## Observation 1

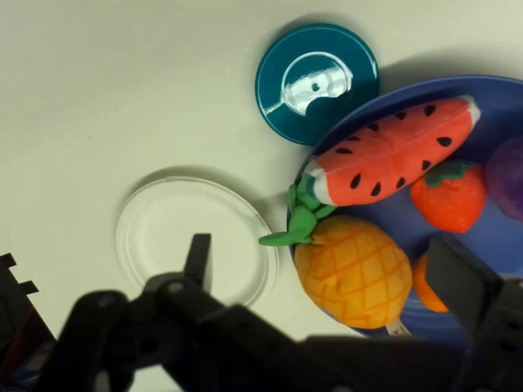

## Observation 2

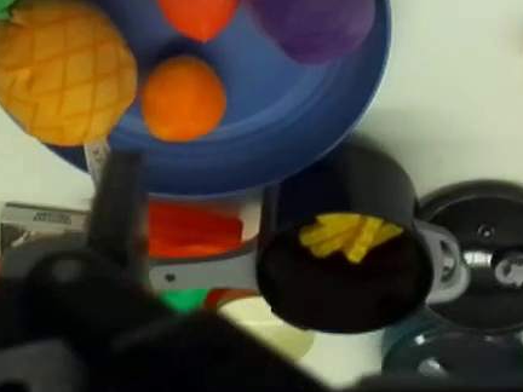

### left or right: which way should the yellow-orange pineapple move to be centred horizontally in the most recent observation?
right

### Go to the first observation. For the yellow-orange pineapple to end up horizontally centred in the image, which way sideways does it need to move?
left

